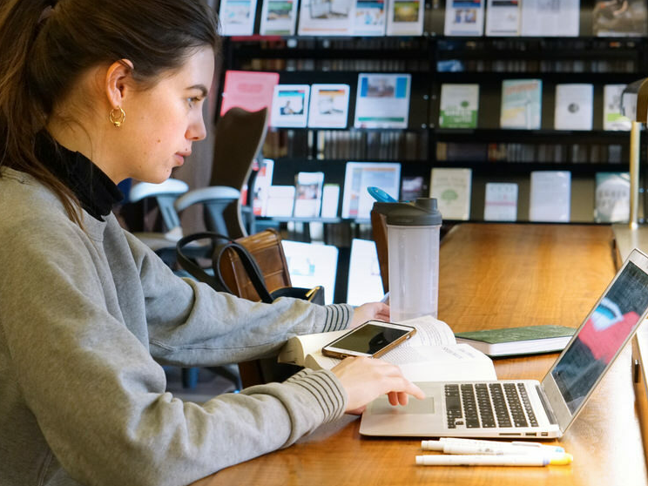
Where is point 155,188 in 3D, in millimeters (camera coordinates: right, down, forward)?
(-714, -231, 3922)

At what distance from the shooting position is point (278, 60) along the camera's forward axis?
5.40m

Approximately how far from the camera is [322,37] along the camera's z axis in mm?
5148

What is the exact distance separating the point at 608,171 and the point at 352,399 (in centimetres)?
437

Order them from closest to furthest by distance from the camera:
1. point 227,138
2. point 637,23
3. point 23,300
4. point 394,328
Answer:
point 23,300, point 394,328, point 227,138, point 637,23

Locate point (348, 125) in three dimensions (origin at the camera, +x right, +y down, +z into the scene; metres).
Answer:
(0.14, -0.66, 5.22)

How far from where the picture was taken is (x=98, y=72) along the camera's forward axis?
109 cm

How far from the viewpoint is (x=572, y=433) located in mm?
1029

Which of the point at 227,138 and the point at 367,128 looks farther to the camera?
the point at 367,128

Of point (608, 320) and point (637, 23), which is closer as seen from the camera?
point (608, 320)

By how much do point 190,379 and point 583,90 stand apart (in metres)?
2.78

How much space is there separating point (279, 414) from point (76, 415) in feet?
0.70

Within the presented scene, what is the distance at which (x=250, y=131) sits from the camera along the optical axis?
401 cm

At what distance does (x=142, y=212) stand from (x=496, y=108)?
2085 mm

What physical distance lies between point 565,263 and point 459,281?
40 cm

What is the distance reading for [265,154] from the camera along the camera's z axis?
5.45m

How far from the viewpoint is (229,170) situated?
4.08 metres

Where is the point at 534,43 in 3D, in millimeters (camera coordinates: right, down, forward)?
(1178, -1115, 5185)

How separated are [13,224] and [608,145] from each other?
4.60 metres

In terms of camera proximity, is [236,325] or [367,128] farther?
[367,128]

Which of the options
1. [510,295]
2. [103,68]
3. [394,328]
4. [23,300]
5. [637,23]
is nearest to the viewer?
[23,300]

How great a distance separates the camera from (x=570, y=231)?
3.05 m

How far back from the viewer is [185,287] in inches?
55.5
